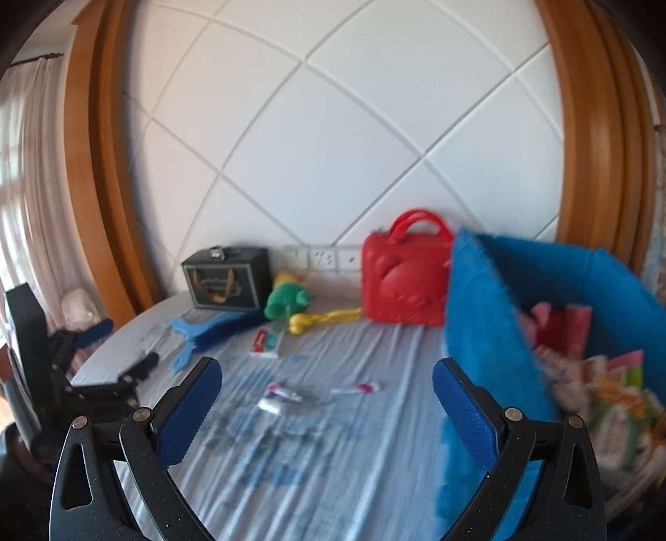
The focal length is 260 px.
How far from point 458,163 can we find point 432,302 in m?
0.376

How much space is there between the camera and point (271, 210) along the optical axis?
2.432 ft

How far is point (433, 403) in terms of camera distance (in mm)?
436

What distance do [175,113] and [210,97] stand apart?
0.155 metres

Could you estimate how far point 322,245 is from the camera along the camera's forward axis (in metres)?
0.763

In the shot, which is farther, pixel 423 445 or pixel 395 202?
pixel 395 202

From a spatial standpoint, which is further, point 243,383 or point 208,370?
point 243,383

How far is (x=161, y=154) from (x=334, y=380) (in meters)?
0.912

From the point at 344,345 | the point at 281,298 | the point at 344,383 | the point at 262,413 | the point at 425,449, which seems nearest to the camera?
the point at 425,449

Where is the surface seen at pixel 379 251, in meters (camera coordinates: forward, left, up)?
(0.593, -0.108, 0.044)

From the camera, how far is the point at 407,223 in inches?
22.71

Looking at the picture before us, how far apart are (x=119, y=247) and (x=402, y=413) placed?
3.637ft

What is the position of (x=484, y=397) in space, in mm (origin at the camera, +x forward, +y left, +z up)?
(75, -57, -46)

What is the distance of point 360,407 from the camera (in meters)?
0.449

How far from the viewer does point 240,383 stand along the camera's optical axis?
516mm

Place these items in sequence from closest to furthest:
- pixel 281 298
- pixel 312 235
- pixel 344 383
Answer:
pixel 344 383, pixel 281 298, pixel 312 235

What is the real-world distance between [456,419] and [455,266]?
1.314 feet

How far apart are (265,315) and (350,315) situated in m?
0.251

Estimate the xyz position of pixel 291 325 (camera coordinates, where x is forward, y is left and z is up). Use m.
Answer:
(0.673, 0.110, -0.148)

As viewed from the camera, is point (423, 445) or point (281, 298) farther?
point (281, 298)

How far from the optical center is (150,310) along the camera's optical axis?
0.809 m

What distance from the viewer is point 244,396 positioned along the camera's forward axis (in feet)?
1.585

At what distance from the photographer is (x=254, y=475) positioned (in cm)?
31.7
